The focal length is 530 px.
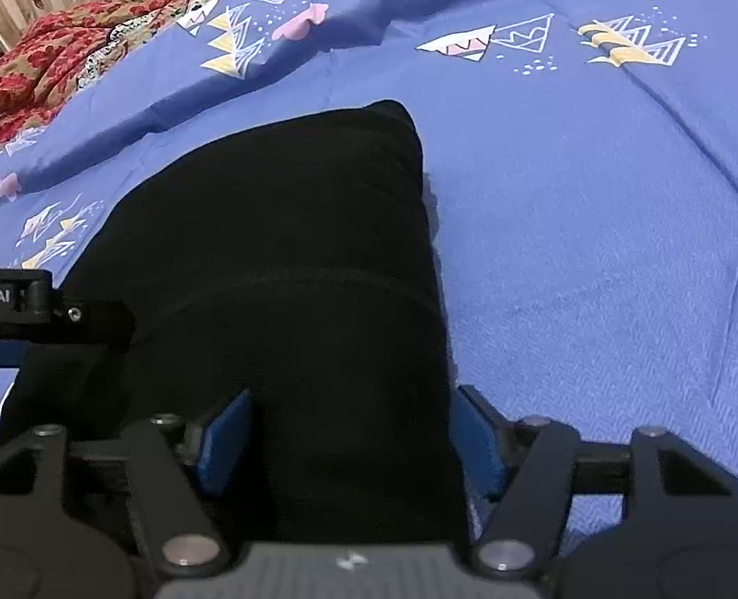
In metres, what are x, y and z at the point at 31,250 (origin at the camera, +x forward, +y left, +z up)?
(0.520, 0.387, 0.051)

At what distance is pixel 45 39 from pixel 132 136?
2.175 feet

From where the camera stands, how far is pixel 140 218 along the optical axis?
0.675 ft

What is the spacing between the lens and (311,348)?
0.143 m

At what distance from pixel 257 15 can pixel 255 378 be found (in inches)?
23.87

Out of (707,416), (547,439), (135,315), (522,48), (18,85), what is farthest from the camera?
(18,85)

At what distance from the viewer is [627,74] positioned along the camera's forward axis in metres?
0.306

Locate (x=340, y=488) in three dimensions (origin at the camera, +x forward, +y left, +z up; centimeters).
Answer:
(11.8, 0.6, -4.4)

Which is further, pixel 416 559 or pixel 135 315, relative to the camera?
pixel 135 315

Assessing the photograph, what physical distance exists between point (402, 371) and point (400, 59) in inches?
16.93

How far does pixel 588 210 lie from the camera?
9.17 inches

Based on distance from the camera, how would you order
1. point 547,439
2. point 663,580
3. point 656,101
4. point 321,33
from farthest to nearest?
point 321,33, point 656,101, point 547,439, point 663,580

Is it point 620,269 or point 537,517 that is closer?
point 537,517

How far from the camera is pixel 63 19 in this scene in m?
1.006

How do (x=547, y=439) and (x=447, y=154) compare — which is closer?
(x=547, y=439)

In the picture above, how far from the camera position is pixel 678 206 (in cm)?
20.8

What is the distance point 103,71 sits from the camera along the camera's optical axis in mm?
746

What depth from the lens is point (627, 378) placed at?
16.6 centimetres

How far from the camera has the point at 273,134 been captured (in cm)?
22.0

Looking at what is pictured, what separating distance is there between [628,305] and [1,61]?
1342 millimetres

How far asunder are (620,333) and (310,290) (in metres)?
0.113

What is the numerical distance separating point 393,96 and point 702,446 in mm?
372

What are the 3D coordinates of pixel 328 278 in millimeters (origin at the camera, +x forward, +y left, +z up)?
(158, 12, 6)
